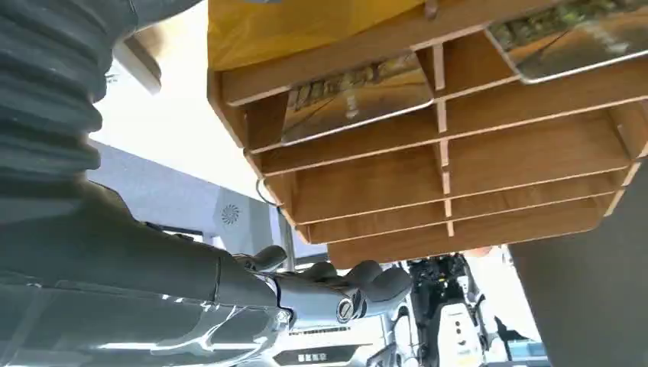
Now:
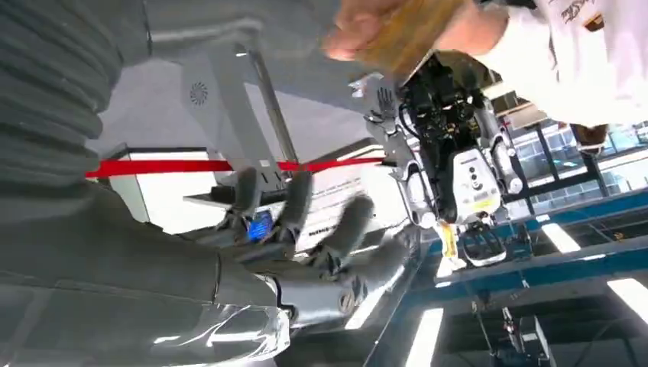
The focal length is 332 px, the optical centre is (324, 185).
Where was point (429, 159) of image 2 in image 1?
[418, 303]
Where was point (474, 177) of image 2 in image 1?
[458, 332]
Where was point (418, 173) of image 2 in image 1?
[407, 316]
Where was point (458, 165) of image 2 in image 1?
[445, 316]
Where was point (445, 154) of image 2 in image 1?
[434, 303]
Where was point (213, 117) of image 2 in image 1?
[238, 237]
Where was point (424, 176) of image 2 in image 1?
[412, 319]
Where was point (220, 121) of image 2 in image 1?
[243, 243]
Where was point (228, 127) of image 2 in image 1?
[250, 250]
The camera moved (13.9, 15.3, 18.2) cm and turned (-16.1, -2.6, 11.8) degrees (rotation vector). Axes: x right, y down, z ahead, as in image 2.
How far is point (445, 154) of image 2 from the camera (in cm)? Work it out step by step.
Match in image 1: (434, 303)
Lens distortion: small
Corrected for the turn = (434, 303) rotated by (16.1, 2.6, -11.8) degrees = (457, 182)
Parallax in y = 182 − 154 = 28 px
Pixels from centre = 182 − 185 = -3 px
Depth = (focal length × move down − pixels from centre × move ahead) / parallax = (332 × 15.3 − (-3) × 18.2) / 28 = (5079.6 − (-54.6)) / 28 = 5134.2 / 28 = 183.4 cm
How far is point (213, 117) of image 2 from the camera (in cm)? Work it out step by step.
Match in image 1: (238, 237)
Lens distortion: small
Corrected for the turn = (238, 237) rotated by (16.1, 2.6, -11.8) degrees = (257, 158)
Parallax in x = 257 − 213 = 44 px
Pixels from centre = 257 − 324 = -67 px
Depth = (focal length × move right − pixels from centre × move ahead) / parallax = (332 × 13.9 − (-67) × 18.2) / 44 = (4614.8 − (-1219.4)) / 44 = 5834.2 / 44 = 132.6 cm
